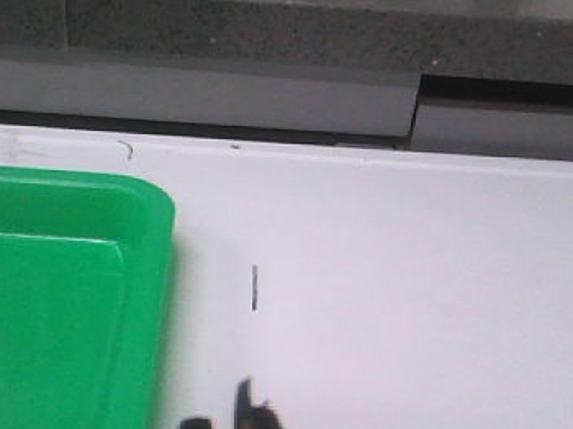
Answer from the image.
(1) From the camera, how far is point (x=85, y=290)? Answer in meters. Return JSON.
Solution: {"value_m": 0.379}
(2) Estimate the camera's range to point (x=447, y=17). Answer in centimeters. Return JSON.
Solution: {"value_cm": 49.8}
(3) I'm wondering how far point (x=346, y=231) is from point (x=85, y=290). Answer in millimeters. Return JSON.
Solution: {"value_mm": 153}
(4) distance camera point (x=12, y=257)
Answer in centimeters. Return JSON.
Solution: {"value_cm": 39.5}
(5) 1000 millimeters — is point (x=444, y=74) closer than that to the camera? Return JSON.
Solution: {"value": true}
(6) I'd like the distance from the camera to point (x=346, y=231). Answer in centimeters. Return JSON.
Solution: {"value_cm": 45.6}
